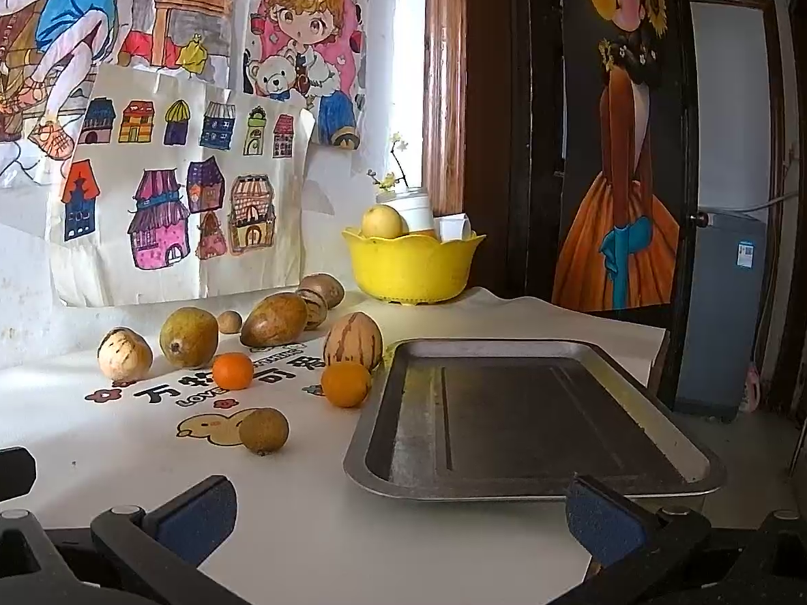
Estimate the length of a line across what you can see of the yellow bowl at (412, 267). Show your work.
Actual size ≈ 16.5 cm
Edges: (352, 264), (469, 271)
Size in the image = √((469 - 352)² + (271 - 264)²) = 117 px
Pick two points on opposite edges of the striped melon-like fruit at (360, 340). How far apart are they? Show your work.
Actual size ≈ 4.7 cm
Edges: (327, 336), (383, 344)
Size in the image = √((383 - 327)² + (344 - 336)²) = 57 px
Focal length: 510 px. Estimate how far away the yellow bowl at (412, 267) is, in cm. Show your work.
Distance from the camera = focal length · actual size / size in the image = 510 · 16.5 / 117 = 71.9 cm
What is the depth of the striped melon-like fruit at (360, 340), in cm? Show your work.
Distance from the camera = focal length · actual size / size in the image = 510 · 4.7 / 57 = 42.1 cm
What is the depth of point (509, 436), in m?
0.32
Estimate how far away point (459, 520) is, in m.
0.23
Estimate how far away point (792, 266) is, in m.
1.86
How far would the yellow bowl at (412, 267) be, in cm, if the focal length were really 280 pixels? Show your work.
Distance from the camera = focal length · actual size / size in the image = 280 · 16.5 / 117 = 39.5 cm
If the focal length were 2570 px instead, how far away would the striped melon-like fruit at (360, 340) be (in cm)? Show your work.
Distance from the camera = focal length · actual size / size in the image = 2570 · 4.7 / 57 = 211.9 cm
